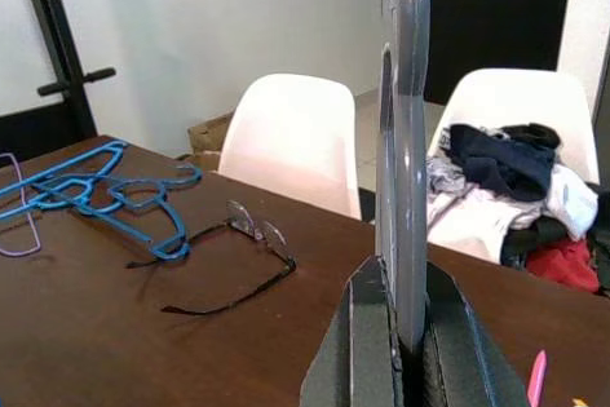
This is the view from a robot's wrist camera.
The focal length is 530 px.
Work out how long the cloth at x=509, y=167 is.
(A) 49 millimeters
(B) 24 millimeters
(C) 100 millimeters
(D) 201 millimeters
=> D
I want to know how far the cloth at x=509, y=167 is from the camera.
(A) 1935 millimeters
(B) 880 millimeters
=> B
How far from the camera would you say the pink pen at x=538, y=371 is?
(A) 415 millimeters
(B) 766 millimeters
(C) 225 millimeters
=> A
